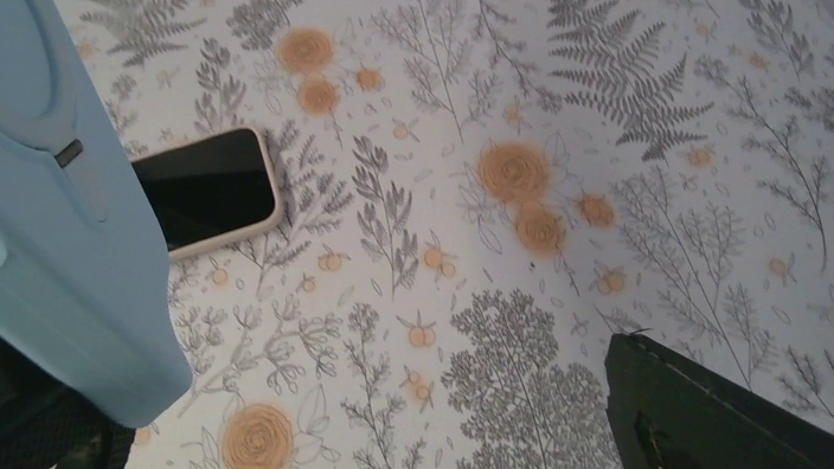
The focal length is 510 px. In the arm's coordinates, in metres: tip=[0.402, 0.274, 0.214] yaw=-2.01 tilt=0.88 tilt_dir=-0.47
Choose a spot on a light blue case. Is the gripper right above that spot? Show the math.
Light blue case: pixel (4, 197)
Spot straight below the gripper: (369, 407)
Error right in the picture ≈ -0.054 m
Error up in the picture ≈ 0.019 m
Picture right, in the arm's axes = (cos(yaw), sin(yaw)) = (cos(-2.01), sin(-2.01)) = (-0.425, -0.905)
Picture up, in the arm's axes = (-sin(yaw), cos(yaw)) = (0.905, -0.425)
Move = error right · picture right + error up · picture up = -0.054 · (-0.425, -0.905) + 0.019 · (0.905, -0.425) = (0.040, 0.041) m
Goal = tip + move = (0.402, 0.274) + (0.040, 0.041) = (0.442, 0.315) m
Distance to move = √(0.040² + 0.041²) = 0.057 m
Lined up (within 0.02 m)? 0.057 ≥ 0.02, so no
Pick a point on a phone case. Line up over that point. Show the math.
Phone case: pixel (226, 238)
Spot straight below the gripper: (369, 407)
Error right in the picture ≈ -0.088 m
Error up in the picture ≈ 0.093 m
Picture right, in the arm's axes = (cos(yaw), sin(yaw)) = (cos(-2.01), sin(-2.01)) = (-0.425, -0.905)
Picture up, in the arm's axes = (-sin(yaw), cos(yaw)) = (0.905, -0.425)
Move = error right · picture right + error up · picture up = -0.088 · (-0.425, -0.905) + 0.093 · (0.905, -0.425) = (0.122, 0.040) m
Goal = tip + move = (0.402, 0.274) + (0.122, 0.040) = (0.524, 0.314) m
Distance to move = √(0.122² + 0.040²) = 0.128 m
Already lined up (within 0.02 m)? 0.128 ≥ 0.02, so no
